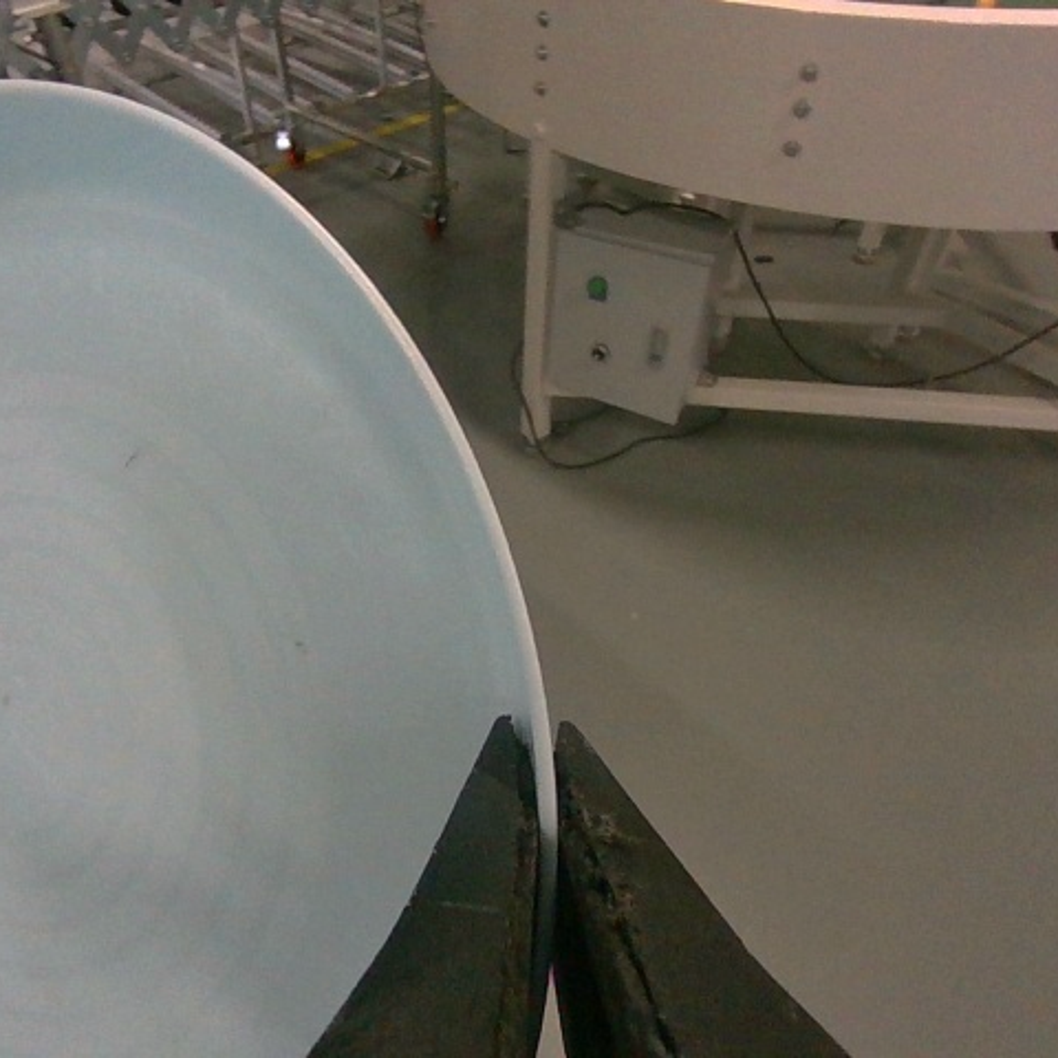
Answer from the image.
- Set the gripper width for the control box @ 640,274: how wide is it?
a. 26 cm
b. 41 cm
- a
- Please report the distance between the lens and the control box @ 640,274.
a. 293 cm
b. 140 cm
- b
